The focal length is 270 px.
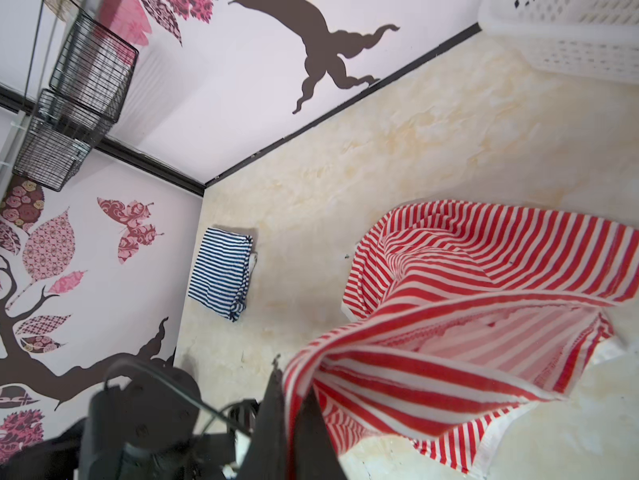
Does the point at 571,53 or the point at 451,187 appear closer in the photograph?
the point at 571,53

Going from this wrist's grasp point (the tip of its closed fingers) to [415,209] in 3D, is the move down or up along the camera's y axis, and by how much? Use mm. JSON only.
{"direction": "up", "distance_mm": 88}

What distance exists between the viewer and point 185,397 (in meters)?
0.202

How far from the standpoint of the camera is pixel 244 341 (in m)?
0.548

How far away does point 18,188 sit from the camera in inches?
20.66

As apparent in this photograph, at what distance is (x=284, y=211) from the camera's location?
578 mm

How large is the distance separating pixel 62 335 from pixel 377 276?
0.706m

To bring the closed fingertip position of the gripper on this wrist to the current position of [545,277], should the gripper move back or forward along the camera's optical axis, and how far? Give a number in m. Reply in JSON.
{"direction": "forward", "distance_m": 0.192}

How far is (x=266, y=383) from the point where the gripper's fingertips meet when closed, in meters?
0.444

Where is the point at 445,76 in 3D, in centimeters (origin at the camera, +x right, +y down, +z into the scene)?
(19.3, -23.7, 43.1)

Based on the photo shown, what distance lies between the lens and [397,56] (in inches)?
19.71

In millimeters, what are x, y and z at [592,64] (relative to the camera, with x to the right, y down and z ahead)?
(272, -166, 297)

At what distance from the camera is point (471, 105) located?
1.300 ft

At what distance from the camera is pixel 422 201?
40.2 centimetres

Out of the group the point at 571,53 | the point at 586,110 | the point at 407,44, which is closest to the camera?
the point at 571,53

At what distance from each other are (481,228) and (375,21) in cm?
36.1

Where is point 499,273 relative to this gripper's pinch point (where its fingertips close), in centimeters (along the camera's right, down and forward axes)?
(19.6, -1.5, 20.9)

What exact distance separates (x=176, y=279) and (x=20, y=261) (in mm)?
350

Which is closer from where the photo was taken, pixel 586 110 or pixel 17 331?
pixel 586 110

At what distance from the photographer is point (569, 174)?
12.42 inches

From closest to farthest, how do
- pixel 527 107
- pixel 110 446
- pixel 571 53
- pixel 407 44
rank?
pixel 110 446
pixel 571 53
pixel 527 107
pixel 407 44

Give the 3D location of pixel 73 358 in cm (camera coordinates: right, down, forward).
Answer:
(-57.1, 25.8, 57.1)

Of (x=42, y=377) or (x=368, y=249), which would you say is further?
(x=42, y=377)

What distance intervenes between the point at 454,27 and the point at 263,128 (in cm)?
42.4

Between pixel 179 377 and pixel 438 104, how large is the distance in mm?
472

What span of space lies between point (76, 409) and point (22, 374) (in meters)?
0.134

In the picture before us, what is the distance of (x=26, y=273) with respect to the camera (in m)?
0.522
